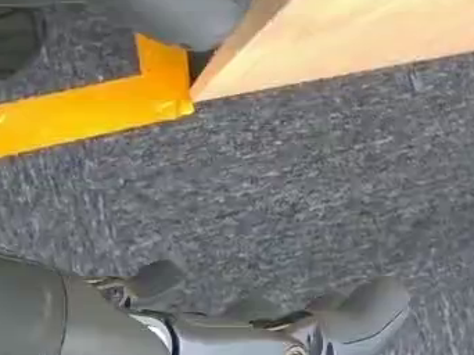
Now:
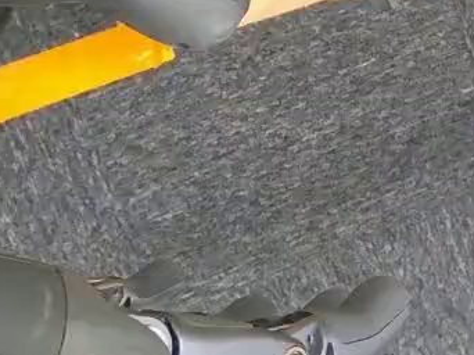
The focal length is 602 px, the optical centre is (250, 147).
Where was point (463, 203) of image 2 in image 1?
[464, 292]
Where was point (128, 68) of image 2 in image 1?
[146, 117]
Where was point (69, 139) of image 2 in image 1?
[78, 179]
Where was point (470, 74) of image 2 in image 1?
out of view
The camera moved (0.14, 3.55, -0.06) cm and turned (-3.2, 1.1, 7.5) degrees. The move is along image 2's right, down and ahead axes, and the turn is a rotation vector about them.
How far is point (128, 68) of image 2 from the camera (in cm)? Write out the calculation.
In image 1: (146, 117)
Lens distortion: small
Corrected for the turn = (146, 117) rotated by (3.2, -1.1, -7.5) degrees = (128, 98)
Shift in y = 98 - 68 = 30 px
Pixels from centre = 98 - 147 = -49 px
Depth = (focal length * move down - pixels from centre * move ahead) / shift = (602 * 3.55 - (-49) * (-0.06)) / 30 = (2137.1 - 2.94) / 30 = 2134.16 / 30 = 71.1 cm
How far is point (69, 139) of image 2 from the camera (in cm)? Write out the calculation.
In image 1: (78, 179)
Lens distortion: small
Corrected for the turn = (78, 179) rotated by (3.2, -1.1, -7.5) degrees = (69, 169)
Shift in y = 169 - 139 = 30 px
Pixels from centre = 169 - 147 = 22 px
Depth = (focal length * move down - pixels from centre * move ahead) / shift = (602 * 3.55 - 22 * (-0.06)) / 30 = (2137.1 - (-1.32)) / 30 = 2138.42 / 30 = 71.3 cm
